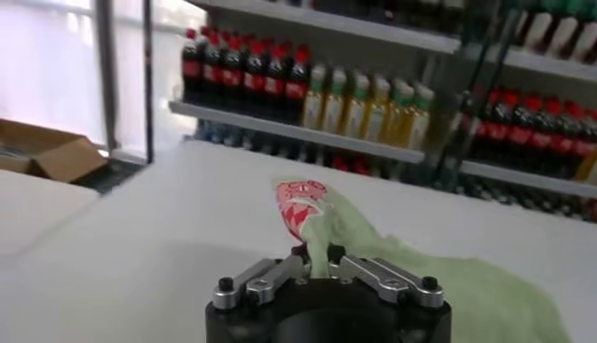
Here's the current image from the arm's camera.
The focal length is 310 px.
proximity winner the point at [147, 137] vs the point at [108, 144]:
the point at [147, 137]
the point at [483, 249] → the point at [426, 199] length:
13.1 centimeters
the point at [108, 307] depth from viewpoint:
24.9 centimeters
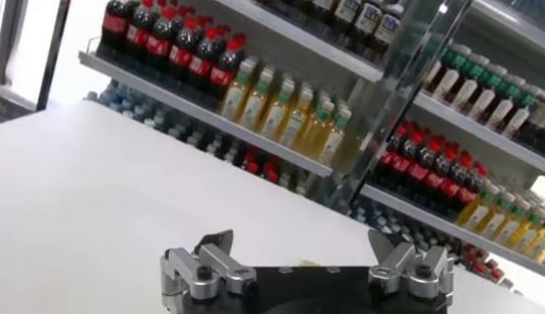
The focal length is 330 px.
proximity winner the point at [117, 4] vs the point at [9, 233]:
the point at [9, 233]
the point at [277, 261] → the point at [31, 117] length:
39.9 centimeters
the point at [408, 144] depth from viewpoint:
113.0 centimeters
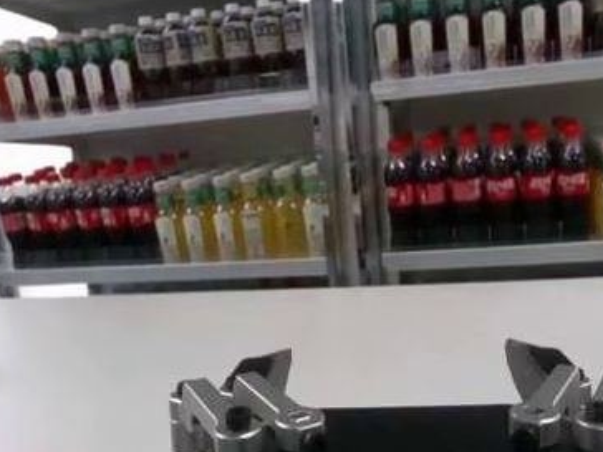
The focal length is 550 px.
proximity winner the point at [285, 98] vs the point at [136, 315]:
the point at [136, 315]
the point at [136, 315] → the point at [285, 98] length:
60.0 centimeters
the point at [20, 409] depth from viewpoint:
53.4 centimeters
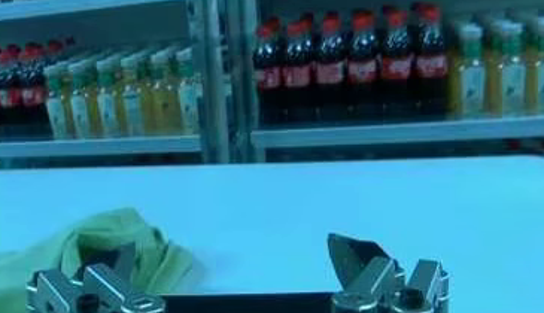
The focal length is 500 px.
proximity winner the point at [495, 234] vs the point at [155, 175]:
the point at [495, 234]
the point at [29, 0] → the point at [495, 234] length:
87.7 centimeters
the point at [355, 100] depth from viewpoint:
93.6 centimeters
